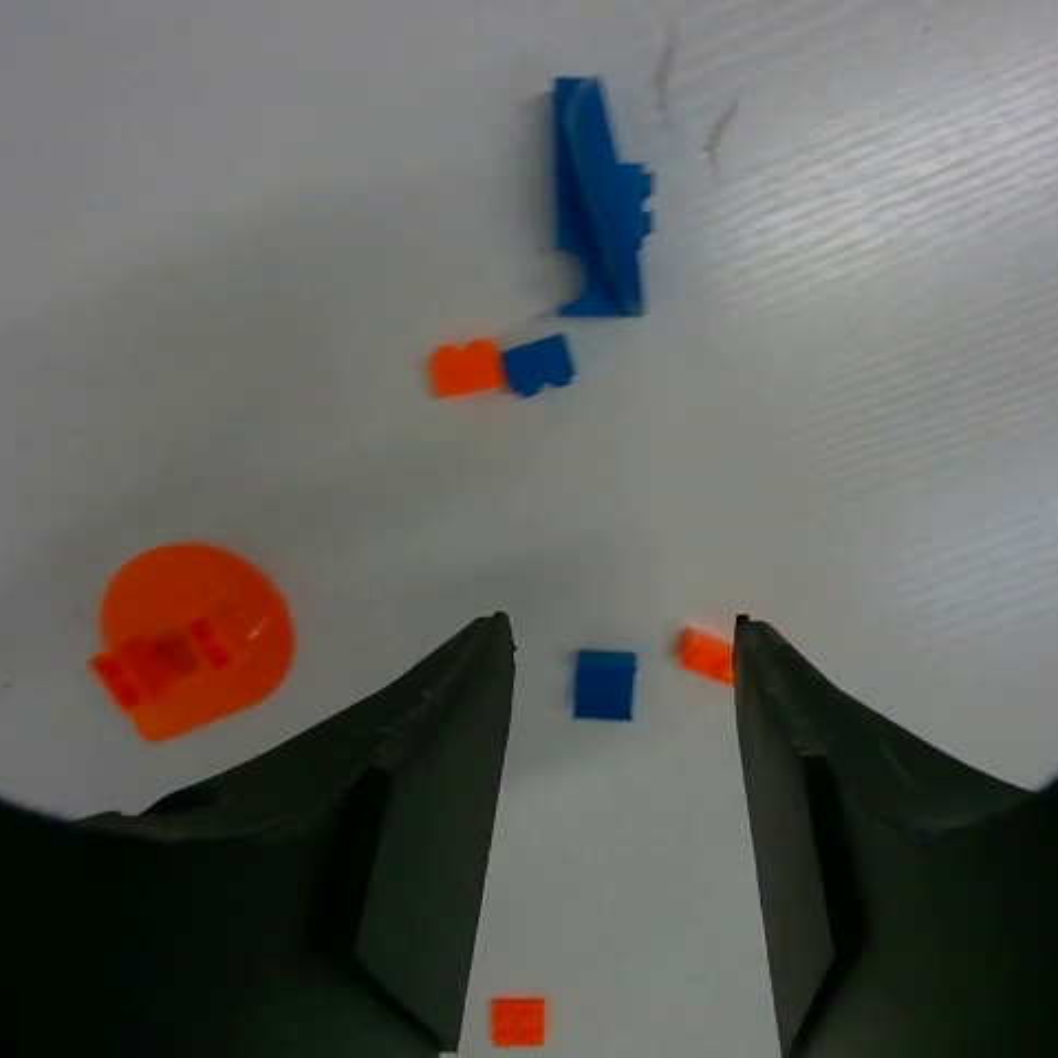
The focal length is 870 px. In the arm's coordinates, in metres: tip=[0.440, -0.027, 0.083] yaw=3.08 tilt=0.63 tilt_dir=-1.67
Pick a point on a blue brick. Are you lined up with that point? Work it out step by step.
Blue brick: pixel (602, 684)
Going straight down, the gripper lands at: (622, 538)
Error right in the image ≈ -0.006 m
Error up in the image ≈ -0.038 m
Image right, in the arm's axes = (cos(yaw), sin(yaw)) = (cos(3.08), sin(3.08)) = (-0.998, 0.062)
Image up, in the arm's axes = (-sin(yaw), cos(yaw)) = (-0.062, -0.998)
Move = error right × image right + error up × image up = -0.006 × (-0.998, 0.062) + (-0.038) × (-0.062, -0.998) = (0.008, 0.038) m
Goal = tip + move = (0.440, -0.027) + (0.008, 0.038) = (0.448, 0.011) m
Distance to move = √(0.008² + 0.038²) = 0.039 m
Lined up (within 0.02 m)? 0.039 ≥ 0.02, so no
